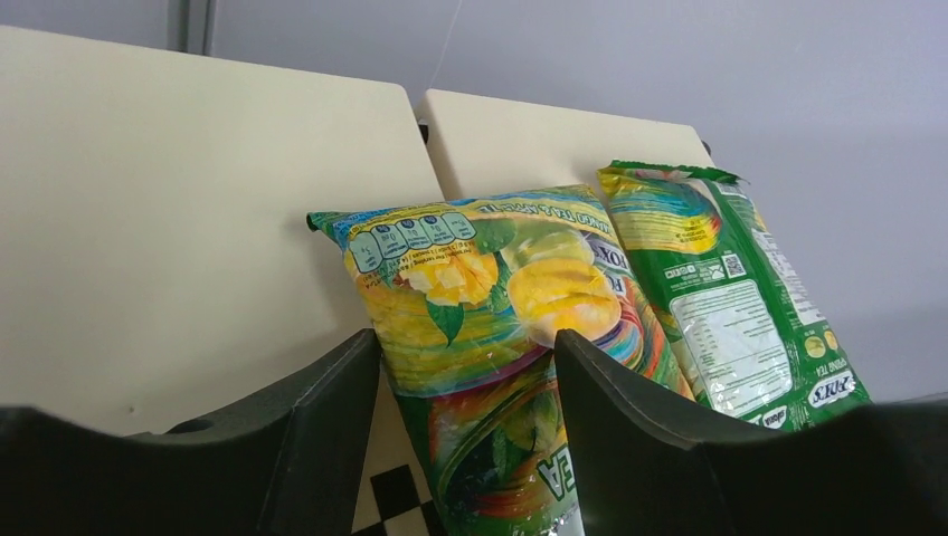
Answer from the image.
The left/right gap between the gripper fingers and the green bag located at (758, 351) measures 14cm to the right.
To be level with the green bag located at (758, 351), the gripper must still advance 4cm.
